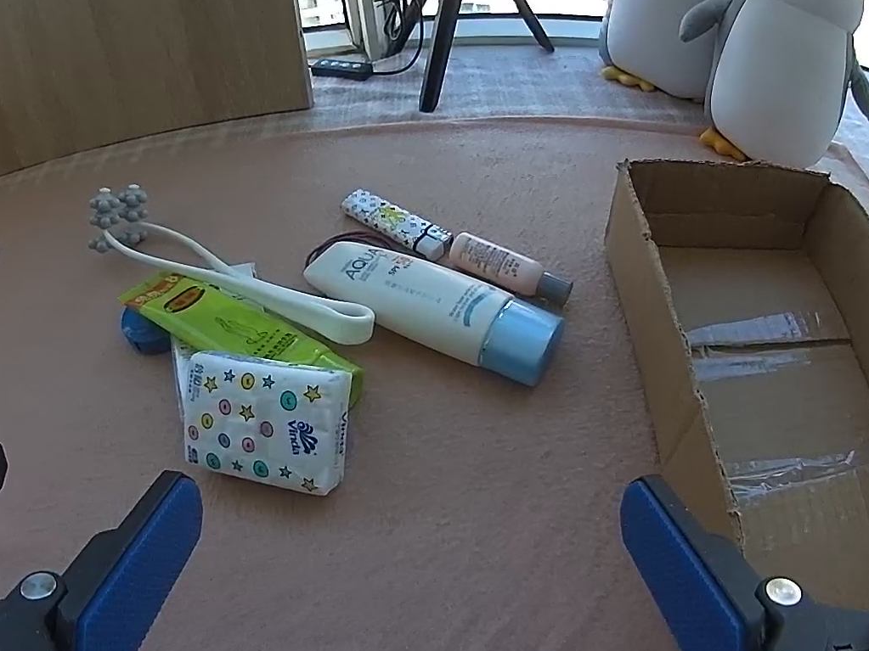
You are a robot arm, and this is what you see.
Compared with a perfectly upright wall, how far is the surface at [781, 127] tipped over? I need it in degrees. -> Roughly 1 deg.
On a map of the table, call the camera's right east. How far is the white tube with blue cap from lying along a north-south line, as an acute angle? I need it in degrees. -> Roughly 56 deg.
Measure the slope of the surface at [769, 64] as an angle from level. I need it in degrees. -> Roughly 80 deg.
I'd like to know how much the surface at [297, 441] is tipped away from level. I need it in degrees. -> Roughly 41 deg.
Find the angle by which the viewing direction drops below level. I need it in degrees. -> Roughly 52 deg.
